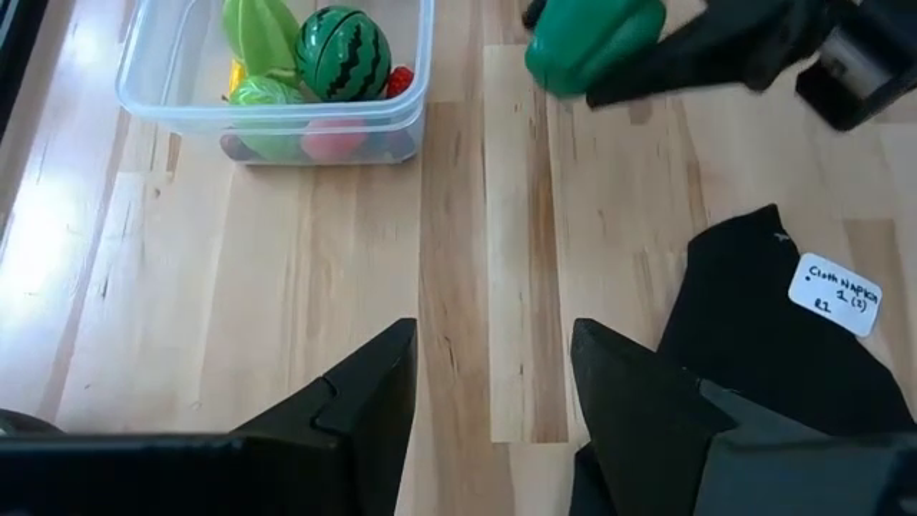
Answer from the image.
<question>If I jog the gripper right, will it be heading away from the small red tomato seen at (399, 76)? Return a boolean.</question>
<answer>true</answer>
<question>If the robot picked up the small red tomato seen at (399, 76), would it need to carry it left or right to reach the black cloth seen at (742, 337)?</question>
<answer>right</answer>
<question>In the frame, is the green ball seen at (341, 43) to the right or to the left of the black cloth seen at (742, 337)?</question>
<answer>left</answer>
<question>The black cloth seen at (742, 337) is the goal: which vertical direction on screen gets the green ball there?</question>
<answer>down</answer>
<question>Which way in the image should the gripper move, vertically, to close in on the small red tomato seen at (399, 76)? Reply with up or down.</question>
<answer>up</answer>
